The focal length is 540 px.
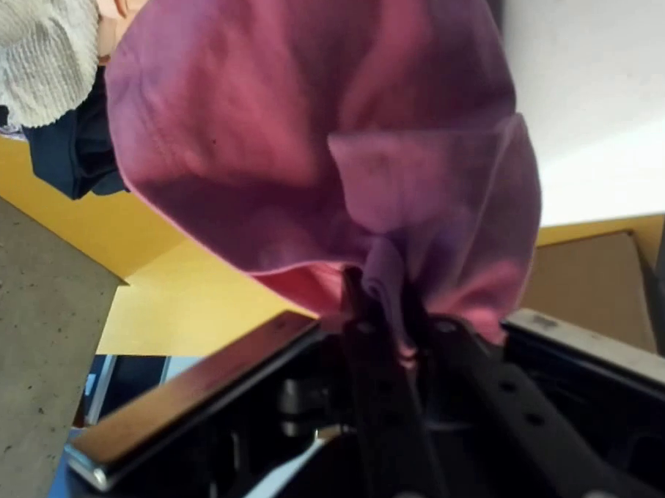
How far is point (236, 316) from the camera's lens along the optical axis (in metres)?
1.053

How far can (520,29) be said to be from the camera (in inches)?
11.46

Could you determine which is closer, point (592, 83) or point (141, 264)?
point (592, 83)

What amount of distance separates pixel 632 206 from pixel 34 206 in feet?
2.585

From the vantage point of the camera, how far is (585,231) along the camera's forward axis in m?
0.700

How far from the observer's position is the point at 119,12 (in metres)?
0.384

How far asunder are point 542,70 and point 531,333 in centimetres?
23.3

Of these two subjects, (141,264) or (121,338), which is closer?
(141,264)

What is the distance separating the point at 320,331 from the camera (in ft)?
0.416

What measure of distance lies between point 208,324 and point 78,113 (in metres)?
0.706

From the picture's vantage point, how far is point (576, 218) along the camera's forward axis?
0.413 m

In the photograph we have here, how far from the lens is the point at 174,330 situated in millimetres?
1163

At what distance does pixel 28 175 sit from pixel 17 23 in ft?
1.297

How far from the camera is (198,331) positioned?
115.2 cm

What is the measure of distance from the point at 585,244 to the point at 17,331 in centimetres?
82.5

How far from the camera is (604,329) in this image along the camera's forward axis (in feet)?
2.109

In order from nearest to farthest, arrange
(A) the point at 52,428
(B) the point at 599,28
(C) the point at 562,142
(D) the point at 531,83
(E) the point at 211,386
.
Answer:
1. (E) the point at 211,386
2. (B) the point at 599,28
3. (D) the point at 531,83
4. (C) the point at 562,142
5. (A) the point at 52,428

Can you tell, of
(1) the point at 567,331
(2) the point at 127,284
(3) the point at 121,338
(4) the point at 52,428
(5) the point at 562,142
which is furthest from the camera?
(3) the point at 121,338

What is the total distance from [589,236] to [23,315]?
2.710ft

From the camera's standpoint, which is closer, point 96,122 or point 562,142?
point 562,142

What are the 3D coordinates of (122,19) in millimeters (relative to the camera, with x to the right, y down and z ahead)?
(-160, -175, 396)

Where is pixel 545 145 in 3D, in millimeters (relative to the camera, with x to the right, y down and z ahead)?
(138, -68, 363)

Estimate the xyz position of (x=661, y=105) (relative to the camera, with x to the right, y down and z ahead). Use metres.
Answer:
(0.188, -0.083, 0.326)
